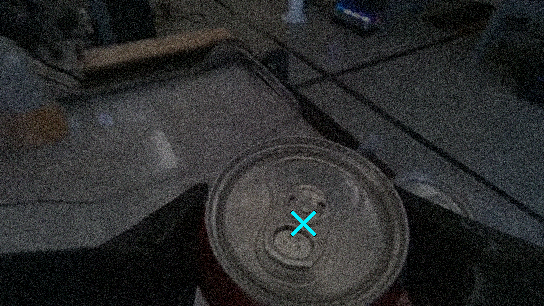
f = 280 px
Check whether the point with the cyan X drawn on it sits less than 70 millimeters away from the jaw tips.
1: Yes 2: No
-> 1
